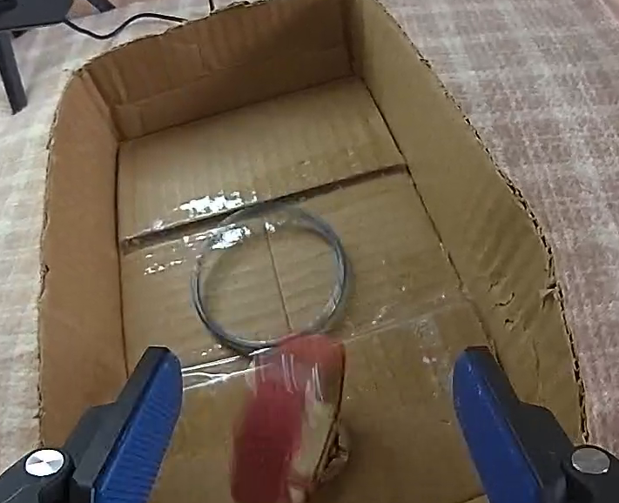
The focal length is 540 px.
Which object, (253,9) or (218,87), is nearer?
(253,9)

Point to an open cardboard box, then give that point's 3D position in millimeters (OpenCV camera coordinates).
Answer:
[501,195], at (70, -20, 185)

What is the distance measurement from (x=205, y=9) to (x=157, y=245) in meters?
0.23

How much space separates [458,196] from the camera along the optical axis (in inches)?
8.55

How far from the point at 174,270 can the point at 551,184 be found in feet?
0.63

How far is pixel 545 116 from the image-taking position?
27.2cm

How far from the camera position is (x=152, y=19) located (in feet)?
1.29

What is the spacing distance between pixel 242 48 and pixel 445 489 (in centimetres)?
24.4

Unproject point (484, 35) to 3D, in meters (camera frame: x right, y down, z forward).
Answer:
(0.117, -0.143, 0.323)

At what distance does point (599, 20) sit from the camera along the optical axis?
30.7 centimetres

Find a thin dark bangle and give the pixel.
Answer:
(272,279)

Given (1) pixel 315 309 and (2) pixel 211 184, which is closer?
(1) pixel 315 309

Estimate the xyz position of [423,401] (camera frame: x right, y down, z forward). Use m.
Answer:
(0.044, 0.059, 0.200)

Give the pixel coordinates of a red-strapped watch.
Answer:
[288, 432]

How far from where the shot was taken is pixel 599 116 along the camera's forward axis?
26.5 cm

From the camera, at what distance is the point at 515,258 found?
0.19 metres

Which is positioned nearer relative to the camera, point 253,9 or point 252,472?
point 252,472

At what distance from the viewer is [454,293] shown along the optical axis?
22.4 cm

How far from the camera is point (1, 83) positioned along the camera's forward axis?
0.40 meters

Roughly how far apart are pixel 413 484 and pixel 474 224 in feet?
0.34
